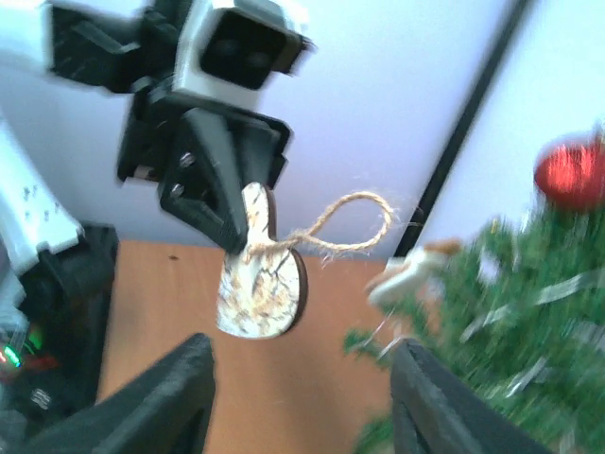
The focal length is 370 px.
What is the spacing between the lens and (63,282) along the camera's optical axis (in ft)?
1.26

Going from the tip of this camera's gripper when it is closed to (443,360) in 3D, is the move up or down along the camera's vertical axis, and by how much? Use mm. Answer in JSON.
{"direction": "down", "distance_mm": 100}

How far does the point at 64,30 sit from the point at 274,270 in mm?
269

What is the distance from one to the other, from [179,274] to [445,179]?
0.68 metres

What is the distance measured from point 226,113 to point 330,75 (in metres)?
0.59

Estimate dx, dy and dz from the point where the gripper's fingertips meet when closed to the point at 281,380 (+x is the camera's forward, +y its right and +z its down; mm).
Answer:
(430, -31, 189)

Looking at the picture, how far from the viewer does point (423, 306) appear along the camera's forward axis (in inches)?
16.00

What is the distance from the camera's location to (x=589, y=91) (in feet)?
2.13

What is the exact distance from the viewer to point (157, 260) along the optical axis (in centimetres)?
67.4

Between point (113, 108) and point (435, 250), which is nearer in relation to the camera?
point (435, 250)

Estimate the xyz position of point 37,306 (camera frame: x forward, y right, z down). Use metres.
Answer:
(0.396, -0.287, 0.088)

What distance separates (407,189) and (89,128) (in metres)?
0.72

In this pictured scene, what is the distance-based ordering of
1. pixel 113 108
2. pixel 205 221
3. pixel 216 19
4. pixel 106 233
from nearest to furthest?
1. pixel 216 19
2. pixel 205 221
3. pixel 113 108
4. pixel 106 233

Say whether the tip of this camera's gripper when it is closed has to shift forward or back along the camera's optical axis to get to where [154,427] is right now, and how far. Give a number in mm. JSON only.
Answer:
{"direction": "back", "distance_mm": 32}

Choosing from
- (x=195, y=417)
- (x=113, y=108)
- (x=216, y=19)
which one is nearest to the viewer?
(x=195, y=417)

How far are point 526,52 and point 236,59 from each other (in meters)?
0.81

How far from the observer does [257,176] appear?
0.642ft

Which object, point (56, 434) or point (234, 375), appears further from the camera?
point (234, 375)

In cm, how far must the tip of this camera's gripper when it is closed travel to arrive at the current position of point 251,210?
9.2

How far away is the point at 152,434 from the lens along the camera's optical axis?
6.3 cm

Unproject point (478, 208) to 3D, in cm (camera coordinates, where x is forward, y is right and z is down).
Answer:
(83.8, 40.2, -3.8)

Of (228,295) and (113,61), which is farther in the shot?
(113,61)

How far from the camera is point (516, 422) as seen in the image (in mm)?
251

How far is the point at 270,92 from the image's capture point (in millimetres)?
718

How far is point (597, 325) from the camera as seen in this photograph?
10.36 inches

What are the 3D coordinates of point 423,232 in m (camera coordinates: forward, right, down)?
(0.989, 0.326, 0.019)

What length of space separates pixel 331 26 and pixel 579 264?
601 mm
